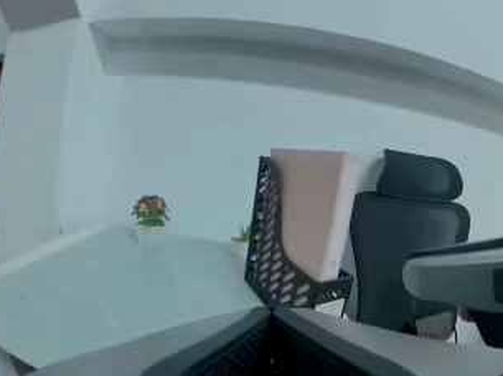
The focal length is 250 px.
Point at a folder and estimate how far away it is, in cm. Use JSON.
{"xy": [312, 208], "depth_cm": 40.5}
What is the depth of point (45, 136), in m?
0.671
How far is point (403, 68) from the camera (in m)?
0.842
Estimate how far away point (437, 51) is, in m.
0.691
